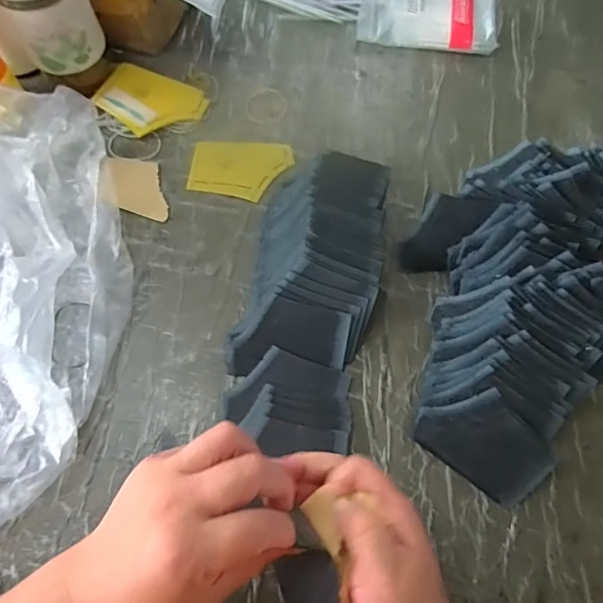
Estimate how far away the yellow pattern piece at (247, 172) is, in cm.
54.2
